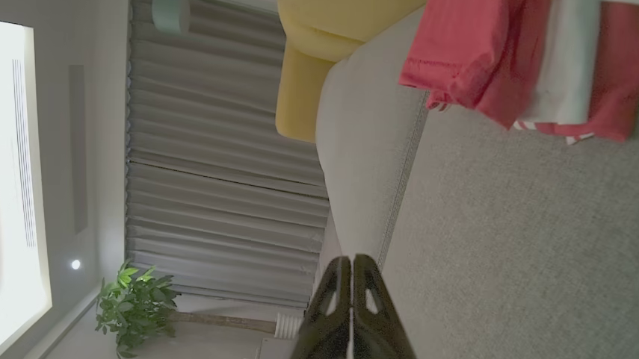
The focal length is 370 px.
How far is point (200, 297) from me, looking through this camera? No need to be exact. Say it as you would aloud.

Four hundred eight centimetres.

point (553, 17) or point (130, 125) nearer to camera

Point (553, 17).

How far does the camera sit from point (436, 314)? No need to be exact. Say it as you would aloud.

Twenty-four centimetres.

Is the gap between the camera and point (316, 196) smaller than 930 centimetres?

Yep.

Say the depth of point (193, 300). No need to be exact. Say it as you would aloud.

Four hundred two centimetres.

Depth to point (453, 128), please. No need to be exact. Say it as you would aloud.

Thirty centimetres.

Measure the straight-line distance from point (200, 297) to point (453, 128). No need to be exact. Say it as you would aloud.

Four hundred twenty-seven centimetres.

